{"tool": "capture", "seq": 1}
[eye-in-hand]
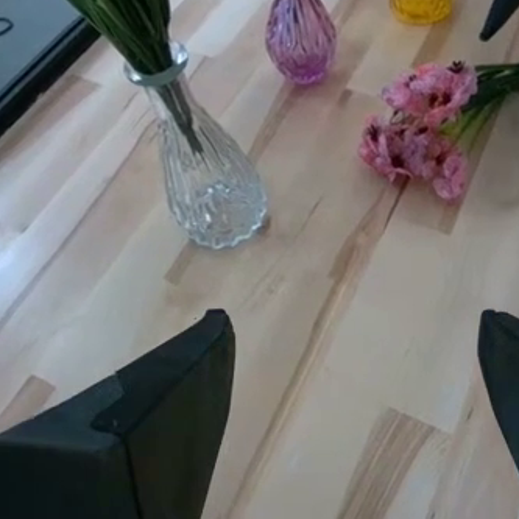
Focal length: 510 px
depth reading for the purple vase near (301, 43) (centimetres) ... 41.0
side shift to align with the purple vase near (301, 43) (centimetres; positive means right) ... -2.1
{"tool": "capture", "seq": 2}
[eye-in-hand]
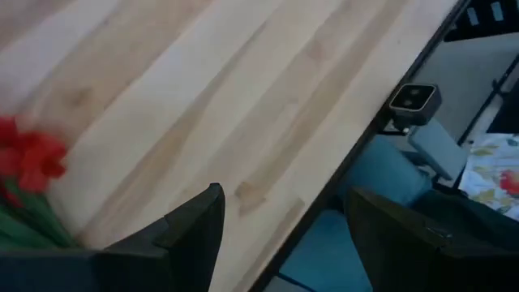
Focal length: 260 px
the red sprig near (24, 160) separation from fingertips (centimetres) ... 18.2
